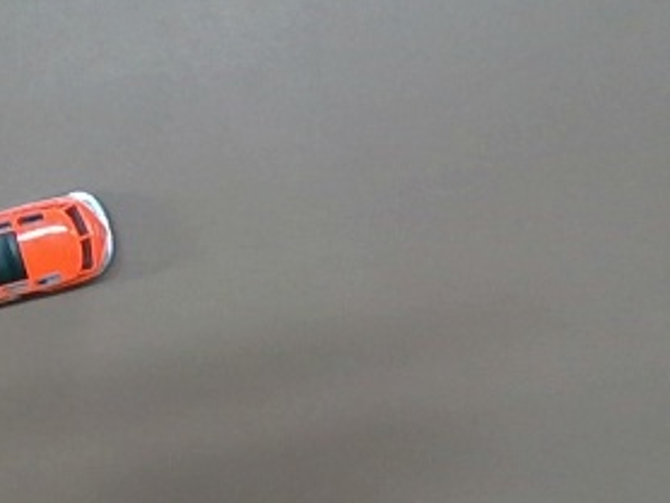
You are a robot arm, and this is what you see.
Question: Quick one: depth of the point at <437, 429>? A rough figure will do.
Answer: 587 mm.

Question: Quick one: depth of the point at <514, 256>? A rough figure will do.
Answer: 578 mm.

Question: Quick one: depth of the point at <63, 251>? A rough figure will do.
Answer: 498 mm.

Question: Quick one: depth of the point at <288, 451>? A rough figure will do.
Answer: 577 mm.

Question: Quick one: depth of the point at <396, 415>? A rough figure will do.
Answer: 582 mm.

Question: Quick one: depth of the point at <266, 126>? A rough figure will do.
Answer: 552 mm.

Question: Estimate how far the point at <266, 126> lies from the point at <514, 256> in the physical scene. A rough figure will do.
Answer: 168 mm.

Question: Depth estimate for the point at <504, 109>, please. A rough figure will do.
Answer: 567 mm.

